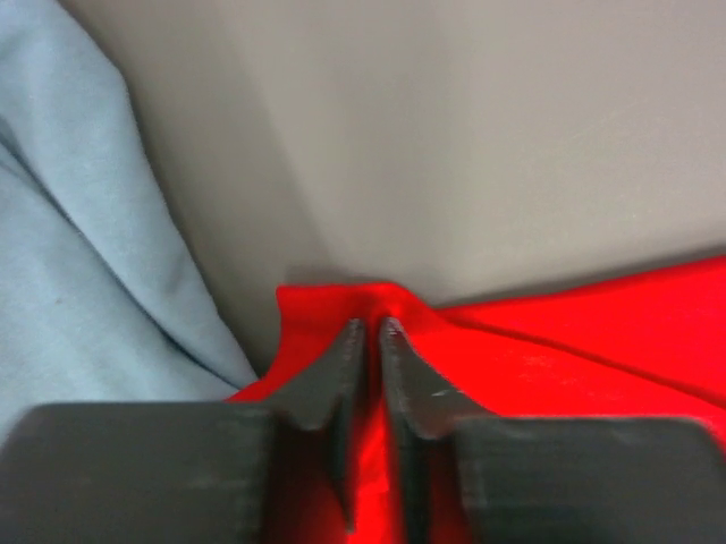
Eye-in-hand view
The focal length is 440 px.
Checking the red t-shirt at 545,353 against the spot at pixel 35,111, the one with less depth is the spot at pixel 35,111.
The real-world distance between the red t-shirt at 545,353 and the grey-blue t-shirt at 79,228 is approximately 5.7 in.
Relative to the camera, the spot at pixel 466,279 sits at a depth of 5.7 in.
